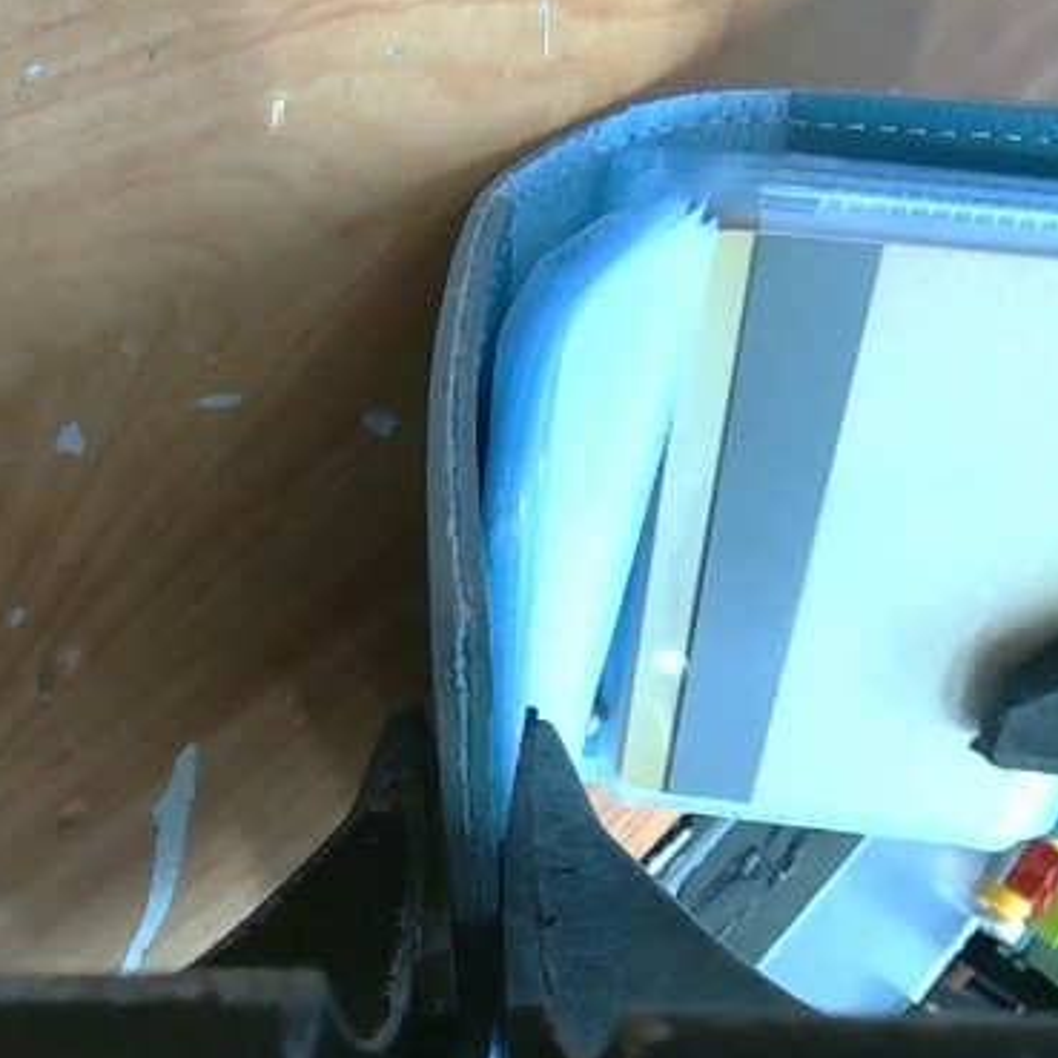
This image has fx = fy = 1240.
Q1. the grey strip at pixel <812, 279>, width
[mm] A rough figure will do. Write numbers in words.
A1. twelve millimetres

Q2. What is the distance between the camera and the grey strip at pixel <812, 279>, in mm? A rough figure will do. Write numbers in words.
A2. one hundred twenty-six millimetres

